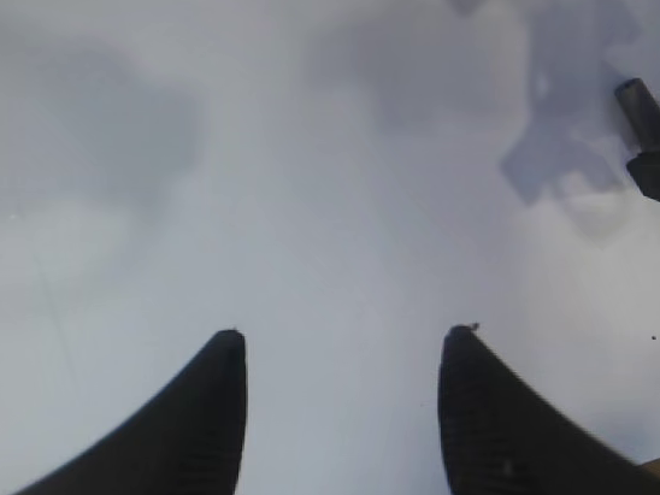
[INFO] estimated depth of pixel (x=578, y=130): 28.0 cm
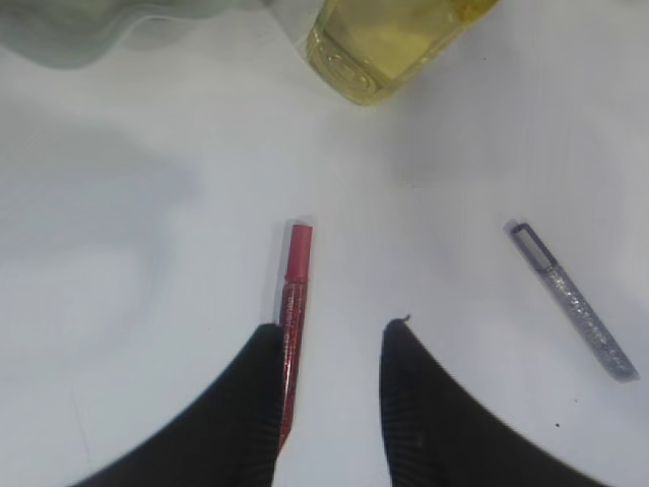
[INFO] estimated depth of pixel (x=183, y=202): 27.6 cm
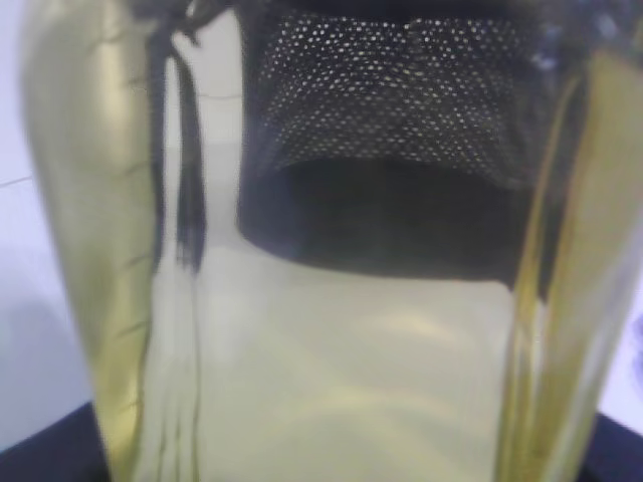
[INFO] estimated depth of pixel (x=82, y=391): 16.9 cm
